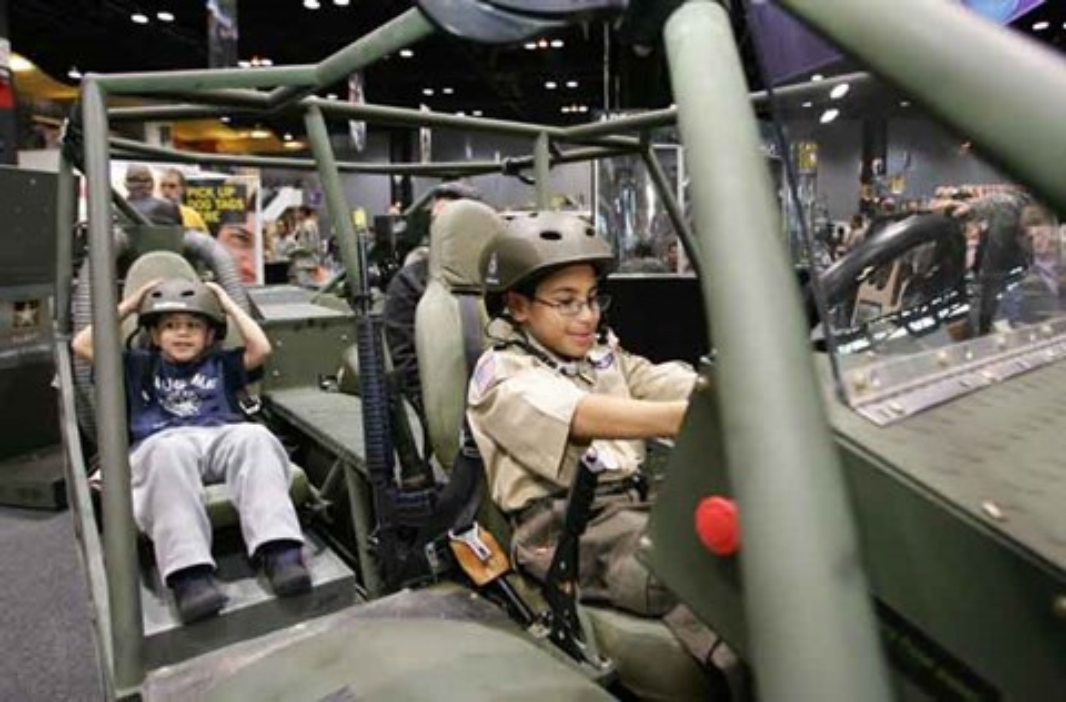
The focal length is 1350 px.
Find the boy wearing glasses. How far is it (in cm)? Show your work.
Pixel: (569, 403)
Edges: (534, 216), (605, 598)
Apparent span = sqrt((605 - 534)**2 + (598 - 216)**2) = 389 px
Real span ~ 73.7 cm
Distance from the camera = focal length * real span / apparent span = 1350 * 73.7 / 389 = 255.8 cm
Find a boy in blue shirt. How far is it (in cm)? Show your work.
Pixel: (200, 440)
Edges: (165, 281), (223, 605)
Apparent span = sqrt((223 - 165)**2 + (605 - 281)**2) = 329 px
Real span ~ 78.1 cm
Distance from the camera = focal length * real span / apparent span = 1350 * 78.1 / 329 = 320.5 cm
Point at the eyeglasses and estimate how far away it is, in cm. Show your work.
Pixel: (578, 305)
Edges: (534, 301), (609, 303)
Apparent span = sqrt((609 - 534)**2 + (303 - 301)**2) = 75 px
Real span ~ 15.0 cm
Distance from the camera = focal length * real span / apparent span = 1350 * 15.0 / 75 = 270.0 cm
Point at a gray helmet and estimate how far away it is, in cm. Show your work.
Pixel: (542, 249)
Edges: (483, 263), (600, 238)
Apparent span = sqrt((600 - 483)**2 + (263 - 238)**2) = 120 px
Real span ~ 23.5 cm
Distance from the camera = focal length * real span / apparent span = 1350 * 23.5 / 120 = 264.4 cm
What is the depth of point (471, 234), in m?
3.093
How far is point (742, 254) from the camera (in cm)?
138.8
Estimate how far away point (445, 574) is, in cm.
255.8
